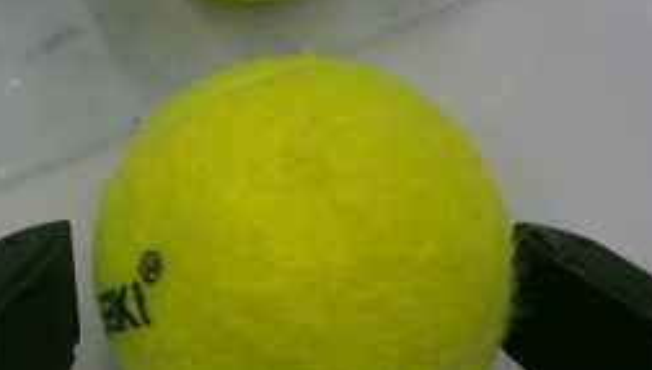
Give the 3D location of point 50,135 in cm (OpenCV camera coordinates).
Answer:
(-6.8, -1.2, 13.2)

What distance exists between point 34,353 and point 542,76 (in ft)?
0.476

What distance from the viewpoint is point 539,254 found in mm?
88

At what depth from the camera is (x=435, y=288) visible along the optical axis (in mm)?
69

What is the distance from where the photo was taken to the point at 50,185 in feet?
0.415

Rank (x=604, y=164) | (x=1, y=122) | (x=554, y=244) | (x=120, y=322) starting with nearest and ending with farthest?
1. (x=120, y=322)
2. (x=554, y=244)
3. (x=1, y=122)
4. (x=604, y=164)

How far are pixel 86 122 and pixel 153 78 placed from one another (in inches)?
0.84

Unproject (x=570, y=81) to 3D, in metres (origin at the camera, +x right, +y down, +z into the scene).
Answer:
(0.065, -0.028, 0.165)

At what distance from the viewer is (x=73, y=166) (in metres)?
0.129

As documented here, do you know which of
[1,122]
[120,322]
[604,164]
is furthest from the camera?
[604,164]

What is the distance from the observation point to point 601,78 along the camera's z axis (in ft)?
0.549

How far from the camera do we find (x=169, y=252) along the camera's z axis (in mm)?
68

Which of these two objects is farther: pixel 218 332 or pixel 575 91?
pixel 575 91

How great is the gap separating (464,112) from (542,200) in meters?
0.030

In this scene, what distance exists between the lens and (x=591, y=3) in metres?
0.181

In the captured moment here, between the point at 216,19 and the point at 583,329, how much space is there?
12.0 cm

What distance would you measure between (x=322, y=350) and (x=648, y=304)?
0.040m

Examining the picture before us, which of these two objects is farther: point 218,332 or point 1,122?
point 1,122

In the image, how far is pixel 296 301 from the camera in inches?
2.49

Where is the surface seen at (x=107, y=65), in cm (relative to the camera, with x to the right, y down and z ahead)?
(-5.8, -3.2, 14.4)

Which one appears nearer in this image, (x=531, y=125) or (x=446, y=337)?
(x=446, y=337)

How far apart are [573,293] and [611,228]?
7.2cm

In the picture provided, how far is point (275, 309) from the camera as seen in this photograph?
0.208ft
